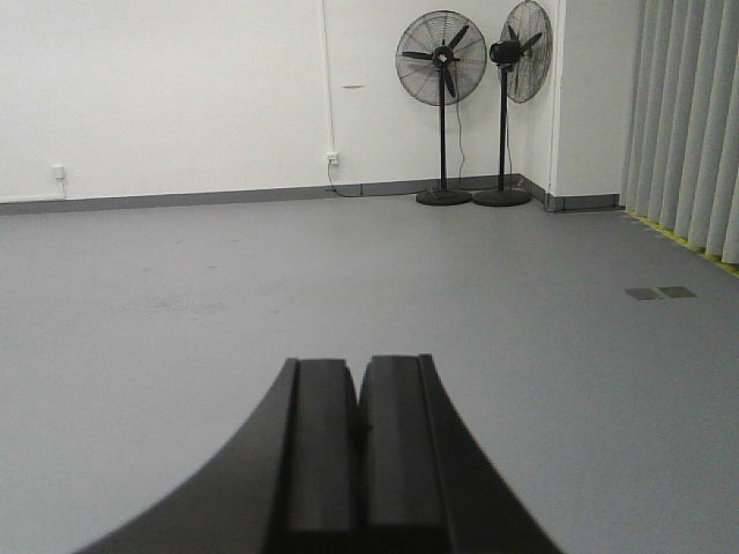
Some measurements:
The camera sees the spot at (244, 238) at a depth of 3.401m.
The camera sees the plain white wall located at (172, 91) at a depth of 4.057m.
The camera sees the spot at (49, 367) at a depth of 2.041m.
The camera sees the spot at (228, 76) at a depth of 4.009m.
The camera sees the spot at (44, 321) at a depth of 2.435m.
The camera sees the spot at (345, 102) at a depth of 4.027m.
